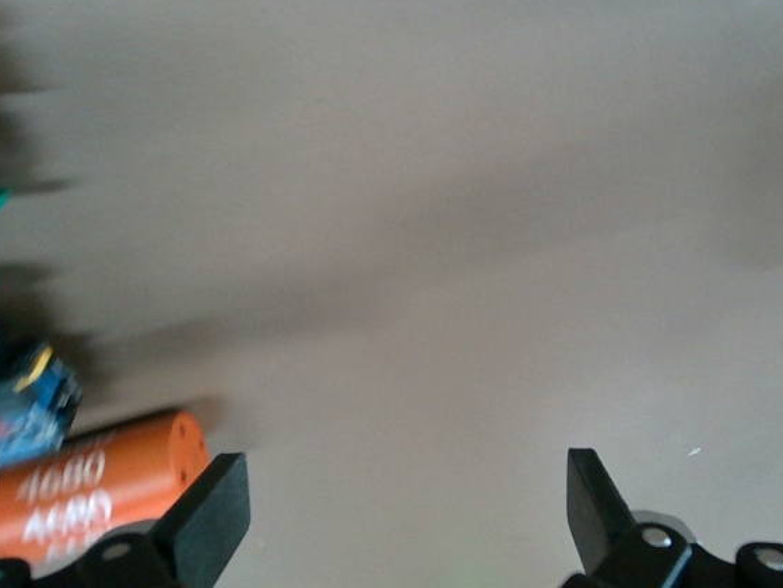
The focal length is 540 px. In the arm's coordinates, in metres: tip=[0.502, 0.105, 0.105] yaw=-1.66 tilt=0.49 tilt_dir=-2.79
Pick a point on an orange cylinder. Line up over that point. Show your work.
Orange cylinder: pixel (115, 476)
Where the gripper would land: (370, 273)
Gap right in the picture ≈ -0.124 m
Gap up in the picture ≈ -0.065 m
Picture right, in the arm's axes = (cos(yaw), sin(yaw)) = (cos(-1.66), sin(-1.66)) = (-0.089, -0.996)
Picture up, in the arm's axes = (-sin(yaw), cos(yaw)) = (0.996, -0.089)
Move = gap right · picture right + gap up · picture up = -0.124 · (-0.089, -0.996) + (-0.065) · (0.996, -0.089) = (-0.054, 0.129) m
Goal = tip + move = (0.502, 0.105) + (-0.054, 0.129) = (0.448, 0.234) m
Distance to move = √((-0.054)² + 0.129²) = 0.140 m
Lined up to begin with (within 0.02 m)? 0.140 ≥ 0.02, so no
